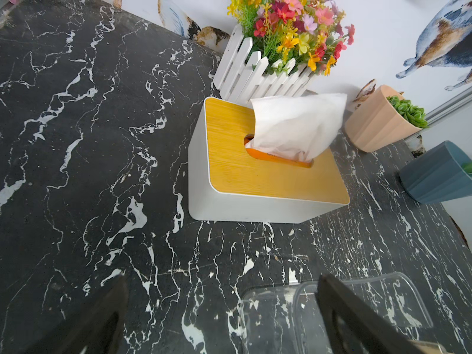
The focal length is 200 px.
Prompt: I'm aiming for the bamboo lid at pixel (254, 175): left or right from here?
Response: right

Prompt: How far must you still advance to be level with the bamboo lid at pixel (254, 175), in centimetres? Digits only.
Response: 13.5

